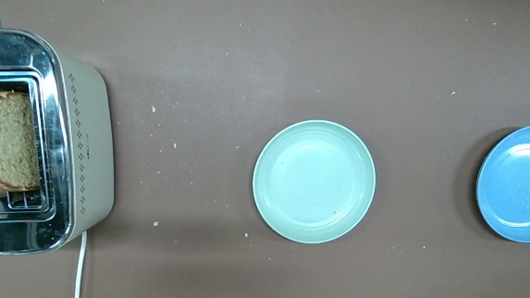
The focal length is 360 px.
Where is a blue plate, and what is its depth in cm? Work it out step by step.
Location: (504, 175)
Edge pixels: (503, 139), (503, 235)
Apparent size = 235 - 139 = 96 px
True size ≈ 16.1 cm
Distance = focal length * true size / apparent size = 360 * 16.1 / 96 = 60.4 cm
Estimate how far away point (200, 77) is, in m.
0.56
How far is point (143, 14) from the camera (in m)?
0.54
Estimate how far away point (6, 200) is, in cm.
40.2
